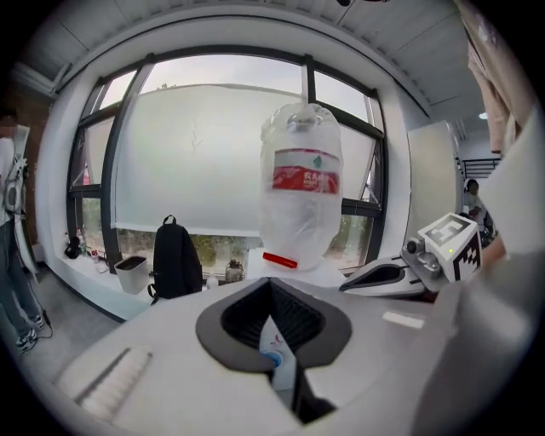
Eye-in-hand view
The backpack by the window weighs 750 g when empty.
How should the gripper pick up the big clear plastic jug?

Grip it gently and evenly around the body, since the thin plastic can crumple.

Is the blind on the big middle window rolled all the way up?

No, the blind is pulled most of the way down.

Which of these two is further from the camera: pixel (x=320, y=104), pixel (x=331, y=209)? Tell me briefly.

pixel (x=320, y=104)

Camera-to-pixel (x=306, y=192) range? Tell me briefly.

Estimated at 28.7 cm.

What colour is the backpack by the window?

The backpack is black.

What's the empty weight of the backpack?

The backpack weighs 750 g empty.

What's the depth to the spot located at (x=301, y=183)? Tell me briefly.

I'd estimate 28.7 cm.

